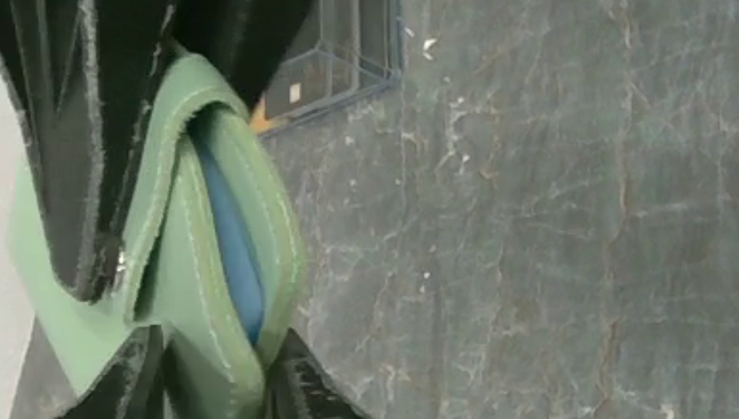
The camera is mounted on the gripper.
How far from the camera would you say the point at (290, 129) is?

Looks like 0.520 m.

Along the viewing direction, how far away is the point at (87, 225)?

That's 0.151 m.

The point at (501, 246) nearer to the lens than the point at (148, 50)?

no

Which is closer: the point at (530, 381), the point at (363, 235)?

It looks like the point at (530, 381) is nearer.

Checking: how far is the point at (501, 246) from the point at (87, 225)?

Straight line: 0.275 m.

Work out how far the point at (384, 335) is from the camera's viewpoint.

About 0.437 m.

